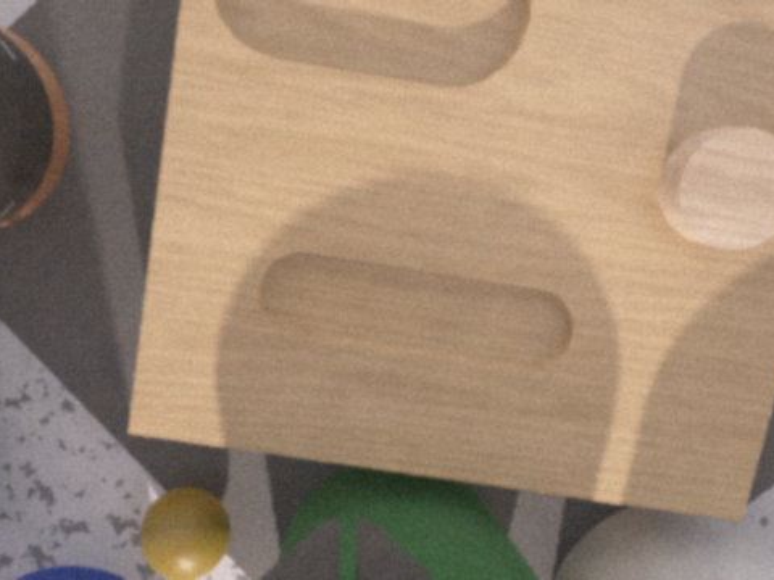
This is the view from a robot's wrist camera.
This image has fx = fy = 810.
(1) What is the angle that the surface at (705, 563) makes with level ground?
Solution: Around 87°
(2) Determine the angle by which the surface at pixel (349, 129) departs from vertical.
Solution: Around 90°
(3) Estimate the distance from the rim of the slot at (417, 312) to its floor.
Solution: Around 0.5 centimeters
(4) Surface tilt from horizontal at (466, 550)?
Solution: Around 85°
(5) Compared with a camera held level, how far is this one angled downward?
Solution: Around 79°
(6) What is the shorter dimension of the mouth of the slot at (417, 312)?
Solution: Around 2.3 centimeters
